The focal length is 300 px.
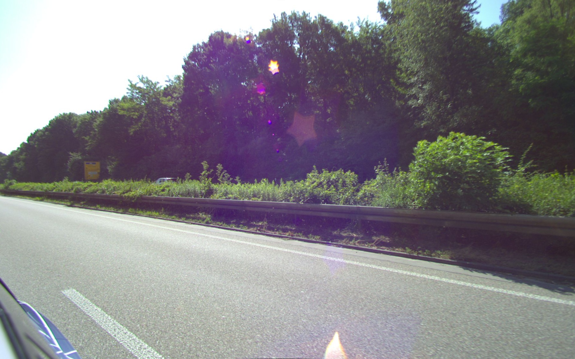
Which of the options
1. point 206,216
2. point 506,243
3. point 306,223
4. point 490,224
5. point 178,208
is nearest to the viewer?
point 490,224

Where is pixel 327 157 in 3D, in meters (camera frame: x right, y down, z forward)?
(4.14, -1.89, 27.78)

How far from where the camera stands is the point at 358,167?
2484cm

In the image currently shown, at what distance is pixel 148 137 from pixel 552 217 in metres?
67.5

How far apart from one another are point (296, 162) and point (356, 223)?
2125 cm

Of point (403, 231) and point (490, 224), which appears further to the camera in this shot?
point (403, 231)

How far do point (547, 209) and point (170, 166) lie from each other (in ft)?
152

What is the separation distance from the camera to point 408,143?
75.0 feet

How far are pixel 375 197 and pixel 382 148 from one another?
59.0 ft

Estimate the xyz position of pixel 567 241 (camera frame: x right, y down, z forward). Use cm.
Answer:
(468, 101, 492)

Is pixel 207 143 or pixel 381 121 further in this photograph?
pixel 207 143

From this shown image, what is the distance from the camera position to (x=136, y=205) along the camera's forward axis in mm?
14386

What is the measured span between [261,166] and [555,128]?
23923 mm

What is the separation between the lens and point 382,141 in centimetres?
2414

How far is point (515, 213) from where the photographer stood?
495 centimetres

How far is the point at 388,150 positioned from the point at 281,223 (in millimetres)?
17631

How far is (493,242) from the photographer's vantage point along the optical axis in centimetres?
586

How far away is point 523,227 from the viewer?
4.94m

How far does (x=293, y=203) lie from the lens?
8340 millimetres

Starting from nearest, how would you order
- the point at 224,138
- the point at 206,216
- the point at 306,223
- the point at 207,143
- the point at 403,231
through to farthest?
1. the point at 403,231
2. the point at 306,223
3. the point at 206,216
4. the point at 224,138
5. the point at 207,143

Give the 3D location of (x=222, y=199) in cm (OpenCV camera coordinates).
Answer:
(-215, 71, 1062)

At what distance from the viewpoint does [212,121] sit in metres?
44.9

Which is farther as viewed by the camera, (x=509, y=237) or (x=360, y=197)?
(x=360, y=197)
